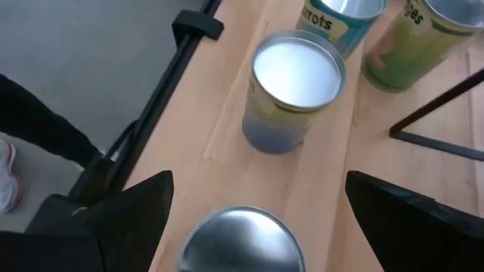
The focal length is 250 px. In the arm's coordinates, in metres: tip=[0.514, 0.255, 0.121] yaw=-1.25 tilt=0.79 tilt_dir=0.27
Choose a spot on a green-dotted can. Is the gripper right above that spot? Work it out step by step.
Green-dotted can: pixel (434, 26)
Where the gripper would land: (243, 215)
Error right in the image ≈ 0.162 m
Error up in the image ≈ 0.148 m
Image right, in the arm's axes = (cos(yaw), sin(yaw)) = (cos(-1.25), sin(-1.25)) = (0.315, -0.949)
Image up, in the arm's axes = (-sin(yaw), cos(yaw)) = (0.949, 0.315)
Move = error right · image right + error up · image up = 0.162 · (0.315, -0.949) + 0.148 · (0.949, 0.315) = (0.191, -0.107) m
Target = tip + move = (0.514, 0.255) + (0.191, -0.107) = (0.705, 0.148) m
Length of the move = √(0.191² + (-0.107)²) = 0.219 m
Lined up (within 0.02 m)? 0.219 ≥ 0.02, so no
